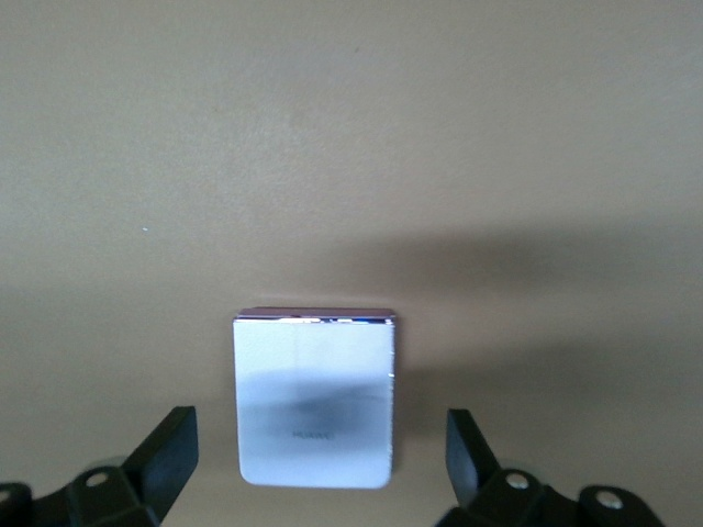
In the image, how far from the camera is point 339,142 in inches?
7.74

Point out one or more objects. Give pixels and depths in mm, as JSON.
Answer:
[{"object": "phone", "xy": [314, 401], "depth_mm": 198}]

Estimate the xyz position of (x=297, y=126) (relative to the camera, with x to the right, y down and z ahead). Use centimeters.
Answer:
(-2.7, -6.4, 19.8)

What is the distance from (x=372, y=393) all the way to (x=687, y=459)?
155 mm

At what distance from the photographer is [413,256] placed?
0.660 feet

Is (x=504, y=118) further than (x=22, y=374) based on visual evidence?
No

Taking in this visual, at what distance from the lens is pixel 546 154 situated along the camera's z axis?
189mm

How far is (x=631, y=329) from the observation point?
19.6 cm

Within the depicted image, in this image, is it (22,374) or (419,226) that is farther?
(22,374)

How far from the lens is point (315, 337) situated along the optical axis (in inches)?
7.67

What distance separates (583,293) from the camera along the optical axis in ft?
0.643

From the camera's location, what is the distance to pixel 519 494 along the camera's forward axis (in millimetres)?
99

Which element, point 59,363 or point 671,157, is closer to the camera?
point 671,157

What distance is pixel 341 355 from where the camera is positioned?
0.640 ft

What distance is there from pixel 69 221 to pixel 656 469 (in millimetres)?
317

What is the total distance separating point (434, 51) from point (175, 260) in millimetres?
158

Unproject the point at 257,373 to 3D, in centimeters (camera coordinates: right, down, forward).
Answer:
(-4.5, 5.1, 19.9)

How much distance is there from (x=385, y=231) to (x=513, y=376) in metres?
0.094
